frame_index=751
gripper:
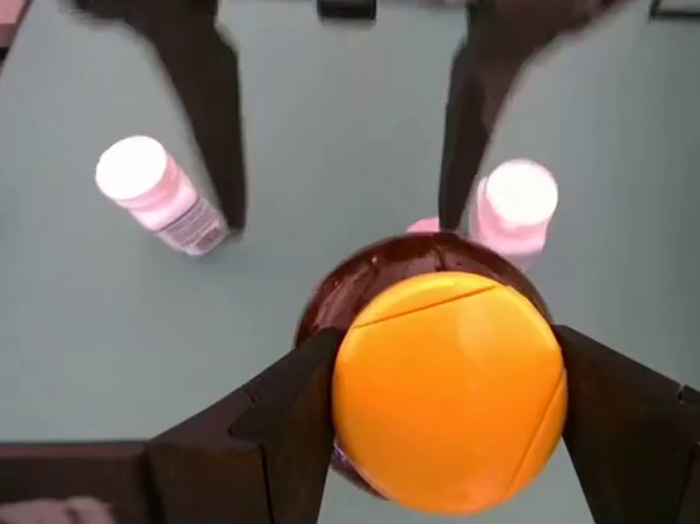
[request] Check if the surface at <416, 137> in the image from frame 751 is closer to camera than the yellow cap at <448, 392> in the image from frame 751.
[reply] No.
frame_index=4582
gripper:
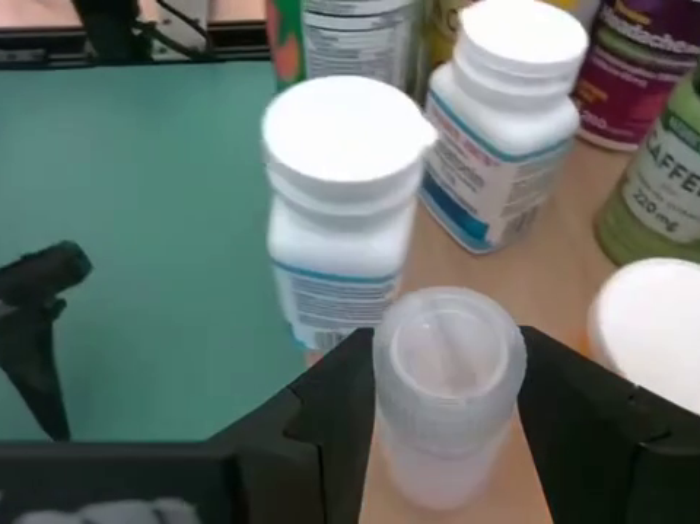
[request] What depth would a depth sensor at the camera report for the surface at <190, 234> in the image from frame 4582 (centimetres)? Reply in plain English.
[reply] About 38.2 centimetres from the camera.
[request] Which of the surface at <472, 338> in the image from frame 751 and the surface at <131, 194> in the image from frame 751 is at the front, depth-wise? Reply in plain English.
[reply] It's the surface at <472, 338> in the image from frame 751.
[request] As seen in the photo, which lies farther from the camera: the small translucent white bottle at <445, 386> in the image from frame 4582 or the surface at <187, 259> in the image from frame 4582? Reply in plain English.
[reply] I think the surface at <187, 259> in the image from frame 4582.
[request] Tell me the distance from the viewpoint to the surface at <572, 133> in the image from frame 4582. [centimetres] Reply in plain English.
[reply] Maybe 14.7 centimetres.
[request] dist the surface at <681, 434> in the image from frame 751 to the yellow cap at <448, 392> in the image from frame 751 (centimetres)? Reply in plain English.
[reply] roughly 3.6 centimetres
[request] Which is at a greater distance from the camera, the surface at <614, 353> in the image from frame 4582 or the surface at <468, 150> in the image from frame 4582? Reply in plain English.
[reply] The surface at <468, 150> in the image from frame 4582 is the farther one.
